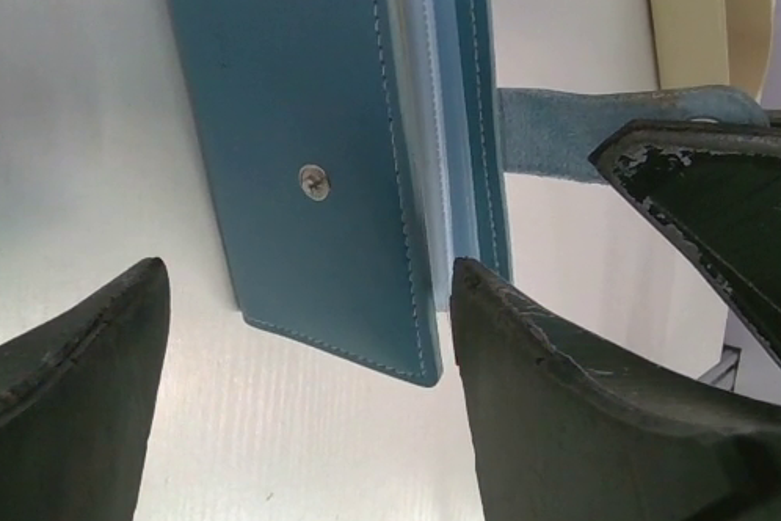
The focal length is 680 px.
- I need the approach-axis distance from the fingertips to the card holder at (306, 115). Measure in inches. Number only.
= 1.2
